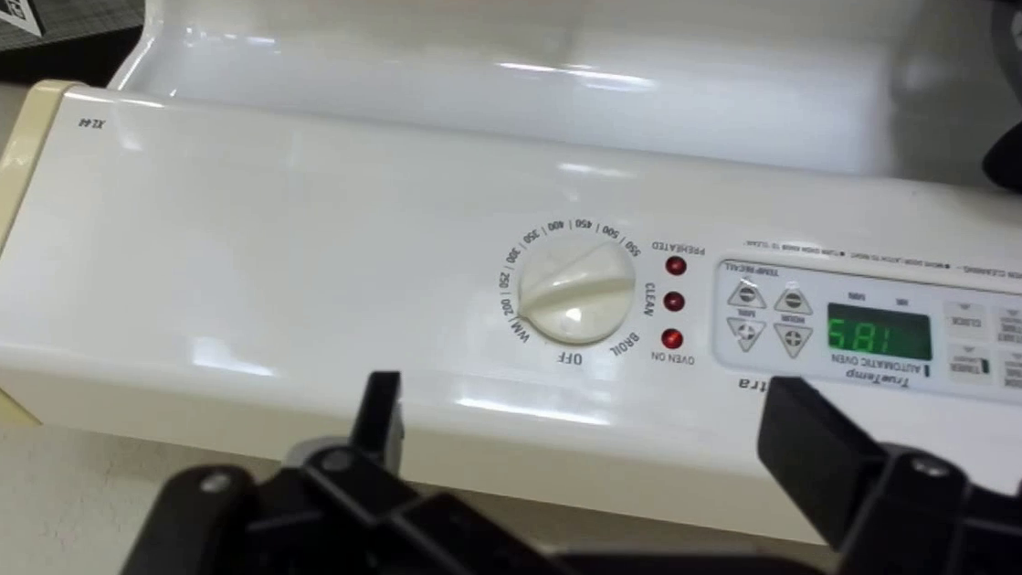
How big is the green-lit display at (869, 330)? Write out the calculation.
Physical size ≈ 4.4 cm
Edges: (829, 325), (930, 338)
Apparent size = √((930 − 829)² + (338 − 325)²) = 102 px
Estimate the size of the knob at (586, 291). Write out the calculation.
Physical size ≈ 5.1 cm
Edges: (519, 280), (631, 299)
Apparent size = √((631 − 519)² + (299 − 280)²) = 114 px
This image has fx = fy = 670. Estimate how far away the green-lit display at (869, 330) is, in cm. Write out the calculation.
Distance from the camera = focal length × physical size / apparent size = 670 × 4.4 / 102 = 28.9 cm
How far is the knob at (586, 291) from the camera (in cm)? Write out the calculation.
Distance from the camera = focal length × physical size / apparent size = 670 × 5.1 / 114 = 30.0 cm
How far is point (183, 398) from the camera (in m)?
0.310
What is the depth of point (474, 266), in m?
0.316
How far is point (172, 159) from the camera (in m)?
0.340
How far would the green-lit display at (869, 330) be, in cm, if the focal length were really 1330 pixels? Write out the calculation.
Distance from the camera = focal length × physical size / apparent size = 1330 × 4.4 / 102 = 57.4 cm
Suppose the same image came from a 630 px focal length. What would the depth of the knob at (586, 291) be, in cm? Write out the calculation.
Distance from the camera = focal length × physical size / apparent size = 630 × 5.1 / 114 = 28.2 cm
